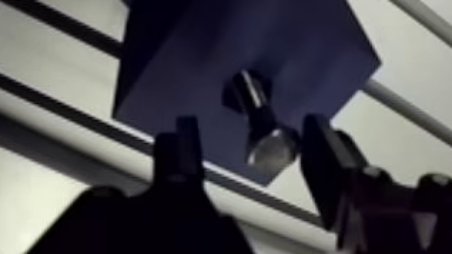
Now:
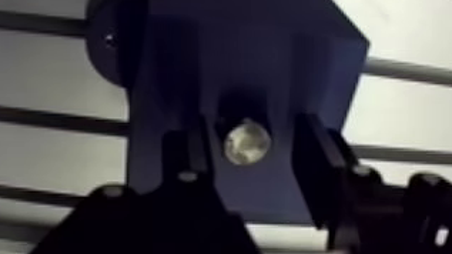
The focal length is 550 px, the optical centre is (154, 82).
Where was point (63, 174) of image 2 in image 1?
[38, 69]
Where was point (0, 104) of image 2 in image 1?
out of view
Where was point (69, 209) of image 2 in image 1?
[24, 101]
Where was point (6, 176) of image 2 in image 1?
out of view
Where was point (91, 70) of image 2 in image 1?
out of view
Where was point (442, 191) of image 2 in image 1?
on the gripper
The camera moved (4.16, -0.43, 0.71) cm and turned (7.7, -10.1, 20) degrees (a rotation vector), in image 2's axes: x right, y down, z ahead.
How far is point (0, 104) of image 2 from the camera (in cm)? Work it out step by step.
In image 1: out of view, so can't triangulate
Estimated depth ≈ 26.1 cm
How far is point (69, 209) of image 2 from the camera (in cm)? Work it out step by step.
In image 1: (24, 101)
Lens distortion: small
Without the rotation = (24, 101) rotated by (-7.7, 10.1, -20) degrees = (147, 200)
Shift in x = 147 − 69 = 78 px
Pixels from centre = 147 − 154 = -7 px
Depth = (focal length × move right − pixels from centre × move ahead) / shift = (550 × 4.16 − (-7) × 0.71) / 78 = (2288 − (-4.97)) / 78 = 2292.97 / 78 = 29.4 cm
